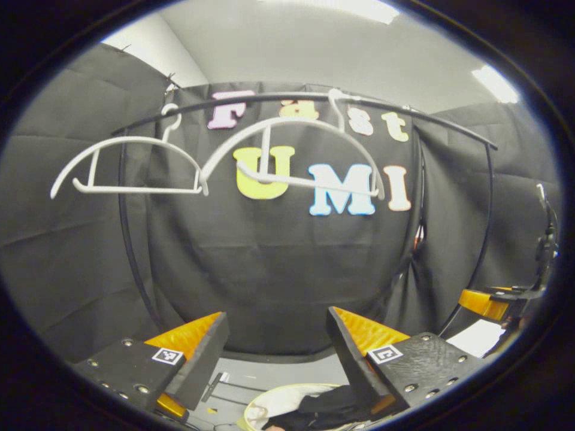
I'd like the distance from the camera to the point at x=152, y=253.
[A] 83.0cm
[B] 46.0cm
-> A
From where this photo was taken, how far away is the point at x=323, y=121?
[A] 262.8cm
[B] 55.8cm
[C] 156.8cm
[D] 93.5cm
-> D
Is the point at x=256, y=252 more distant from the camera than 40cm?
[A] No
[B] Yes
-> B
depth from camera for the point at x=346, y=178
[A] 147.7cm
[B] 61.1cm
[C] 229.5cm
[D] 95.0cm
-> D
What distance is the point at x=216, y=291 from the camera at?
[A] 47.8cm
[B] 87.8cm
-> B
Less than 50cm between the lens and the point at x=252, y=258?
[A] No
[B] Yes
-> A
